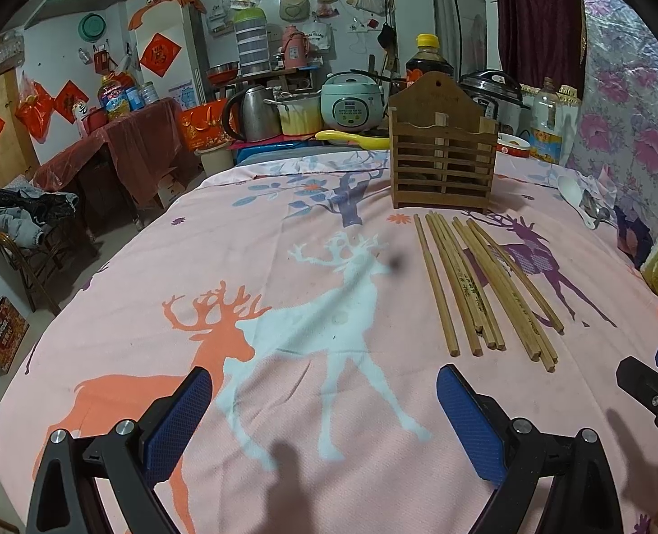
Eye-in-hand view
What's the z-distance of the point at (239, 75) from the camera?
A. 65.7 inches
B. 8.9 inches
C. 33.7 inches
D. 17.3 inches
A
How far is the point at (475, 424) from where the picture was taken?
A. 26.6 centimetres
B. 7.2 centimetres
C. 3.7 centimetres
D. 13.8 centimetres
B
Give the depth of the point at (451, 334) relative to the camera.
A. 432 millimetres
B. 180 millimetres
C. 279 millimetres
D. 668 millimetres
B
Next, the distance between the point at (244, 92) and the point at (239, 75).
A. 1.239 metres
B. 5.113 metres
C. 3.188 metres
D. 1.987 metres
A
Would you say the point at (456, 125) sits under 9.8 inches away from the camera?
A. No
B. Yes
A
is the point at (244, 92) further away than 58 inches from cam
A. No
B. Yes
A
